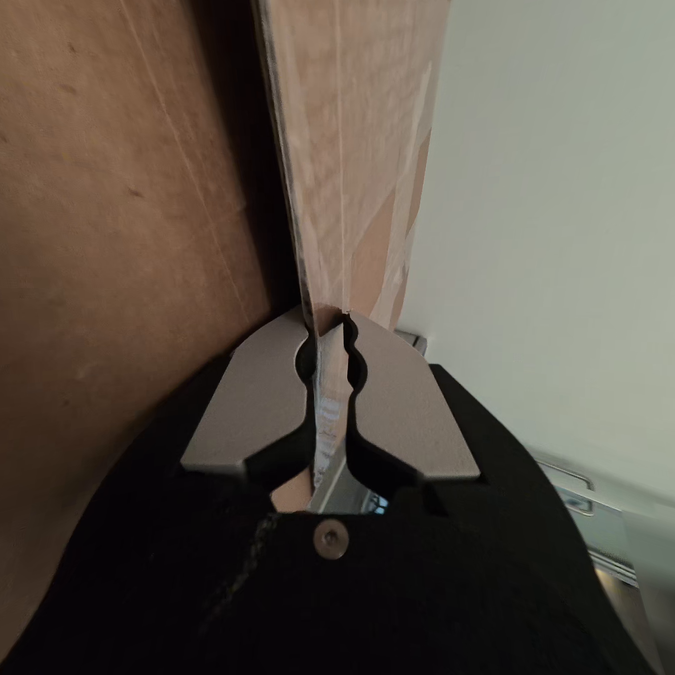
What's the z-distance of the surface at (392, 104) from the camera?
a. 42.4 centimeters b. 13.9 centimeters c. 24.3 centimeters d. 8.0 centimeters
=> b.
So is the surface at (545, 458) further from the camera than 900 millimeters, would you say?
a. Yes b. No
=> a.
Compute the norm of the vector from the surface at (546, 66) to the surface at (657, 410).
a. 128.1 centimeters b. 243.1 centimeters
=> a.
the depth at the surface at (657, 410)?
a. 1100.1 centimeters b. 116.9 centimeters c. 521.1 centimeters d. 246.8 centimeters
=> b.
